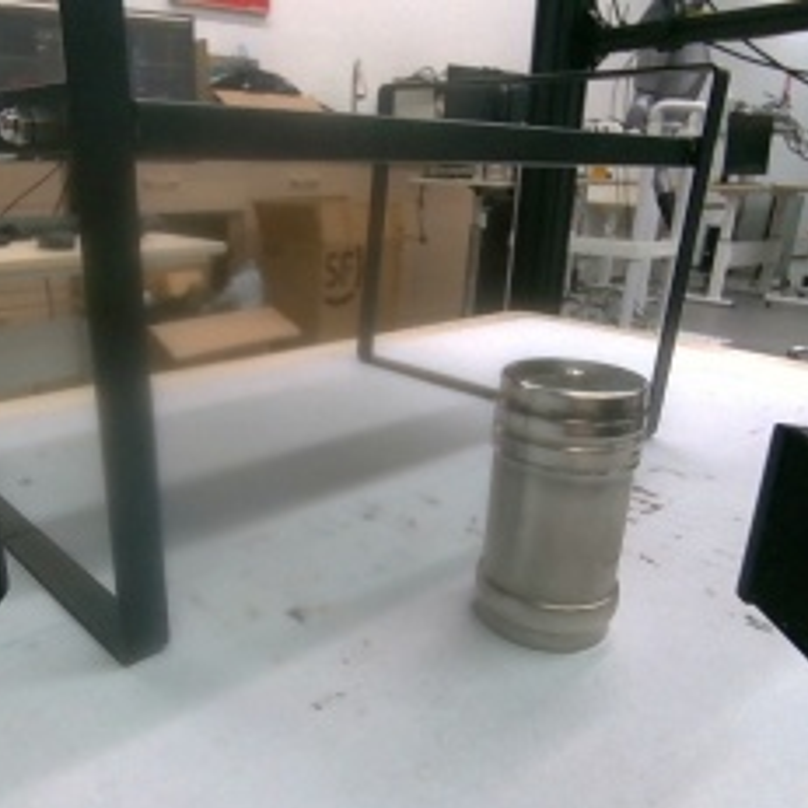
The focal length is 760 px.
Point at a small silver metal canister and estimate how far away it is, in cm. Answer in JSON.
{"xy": [568, 407], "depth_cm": 20.0}
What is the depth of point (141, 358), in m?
0.190
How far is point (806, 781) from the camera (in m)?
0.178
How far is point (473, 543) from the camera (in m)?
0.286
